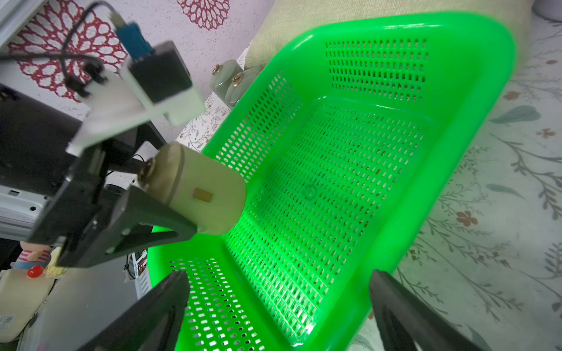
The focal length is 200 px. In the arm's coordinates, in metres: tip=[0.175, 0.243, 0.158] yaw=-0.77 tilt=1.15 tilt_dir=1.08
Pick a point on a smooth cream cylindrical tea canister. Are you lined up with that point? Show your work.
Smooth cream cylindrical tea canister: pixel (197, 192)
Spot straight below the gripper: (357, 303)
Gap right in the picture ≈ -0.091 m
Gap up in the picture ≈ 0.075 m
Picture right, in the arm's axes = (cos(yaw), sin(yaw)) = (cos(-0.77), sin(-0.77)) = (0.718, -0.696)
Picture up, in the arm's axes = (-sin(yaw), cos(yaw)) = (0.696, 0.718)
Move = gap right × picture right + gap up × picture up = -0.091 × (0.718, -0.696) + 0.075 × (0.696, 0.718) = (-0.013, 0.117) m
New position = tip + move = (0.175, 0.243) + (-0.013, 0.117) = (0.162, 0.360) m
Length of the move = √((-0.013)² + 0.117²) = 0.118 m
Lined up (within 0.02 m)? 0.118 ≥ 0.02, so no
